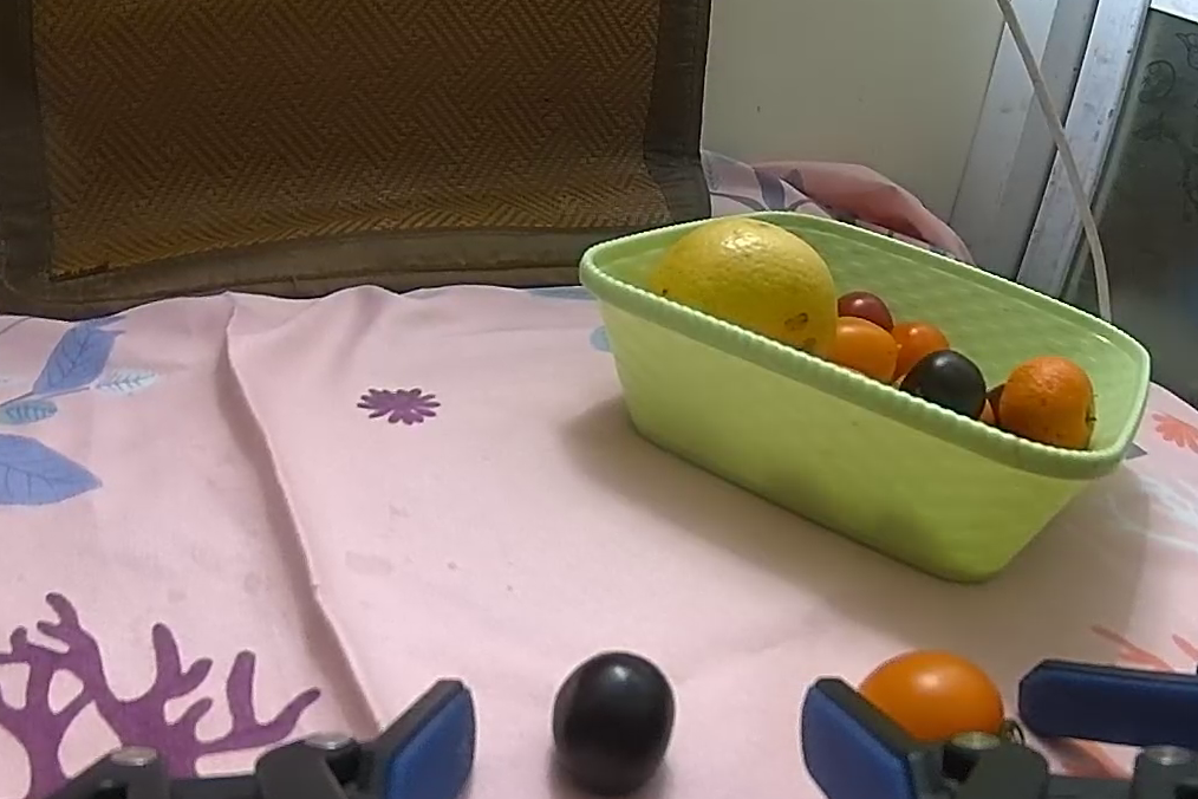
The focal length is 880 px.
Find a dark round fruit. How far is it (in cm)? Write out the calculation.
Pixel: (613, 713)
Edges: (594, 793), (629, 654)
Size in pixels = sqrt((629 - 594)**2 + (793 - 654)**2) = 143 px
Physical size ~ 2.7 cm
Distance from the camera = focal length * physical size / size in pixels = 880 * 2.7 / 143 = 16.6 cm
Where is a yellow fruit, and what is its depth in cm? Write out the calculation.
Pixel: (737, 270)
Edges: (672, 245), (835, 305)
Size in pixels = sqrt((835 - 672)**2 + (305 - 245)**2) = 174 px
Physical size ~ 5.4 cm
Distance from the camera = focal length * physical size / size in pixels = 880 * 5.4 / 174 = 27.3 cm
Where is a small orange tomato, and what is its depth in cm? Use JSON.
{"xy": [863, 344], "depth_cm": 30.6}
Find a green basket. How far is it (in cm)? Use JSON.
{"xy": [922, 484], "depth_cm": 21.7}
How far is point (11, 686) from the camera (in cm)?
14.5
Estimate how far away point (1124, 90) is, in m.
0.53
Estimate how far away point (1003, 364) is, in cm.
33.6
